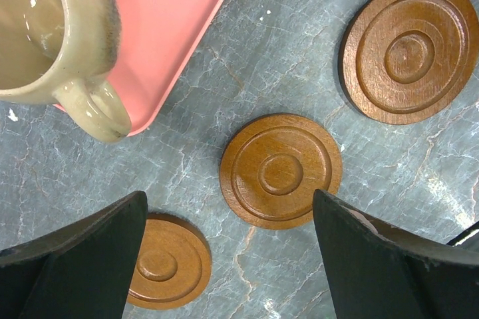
Out of the brown coaster at (x=281, y=159) and the pink tray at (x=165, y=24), the TCP is closer to the brown coaster.
The lateral offset of the tan cup from the gripper fingertips is 5.9 inches left.
Seen from the camera, the tan cup lies at a depth of 8.5 inches.
